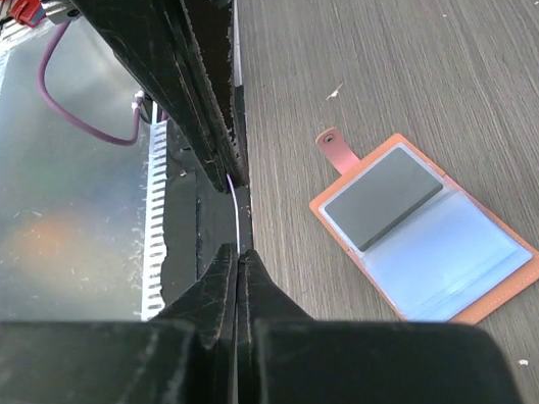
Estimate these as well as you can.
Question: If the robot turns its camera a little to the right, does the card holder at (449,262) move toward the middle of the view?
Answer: yes

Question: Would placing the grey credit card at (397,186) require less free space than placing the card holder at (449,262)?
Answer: yes

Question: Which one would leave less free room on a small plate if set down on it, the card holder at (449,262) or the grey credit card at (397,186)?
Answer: the card holder

